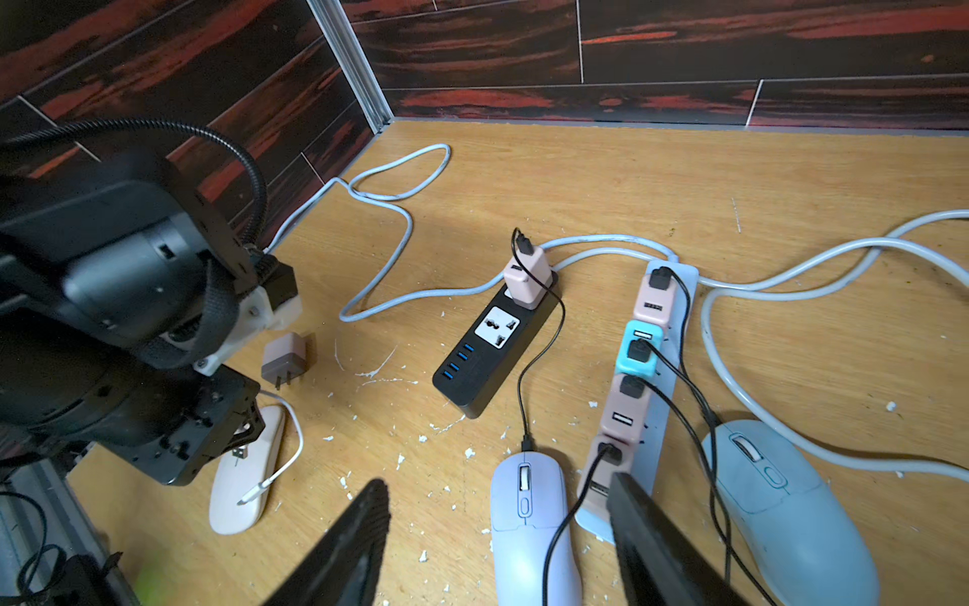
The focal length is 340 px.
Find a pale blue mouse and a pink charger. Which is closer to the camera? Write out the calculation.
Pale blue mouse: pixel (786, 503), depth ≈ 20.5 cm
Pink charger: pixel (283, 358), depth ≈ 38.8 cm
Comparison: 20.5 < 38.8
Closer: pale blue mouse
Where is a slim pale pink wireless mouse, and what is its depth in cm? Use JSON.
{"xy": [235, 488], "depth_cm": 32.1}
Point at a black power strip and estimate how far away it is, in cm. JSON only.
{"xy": [472, 379], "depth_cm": 30.9}
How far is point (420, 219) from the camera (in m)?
0.51
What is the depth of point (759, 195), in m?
0.38
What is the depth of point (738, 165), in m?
0.41
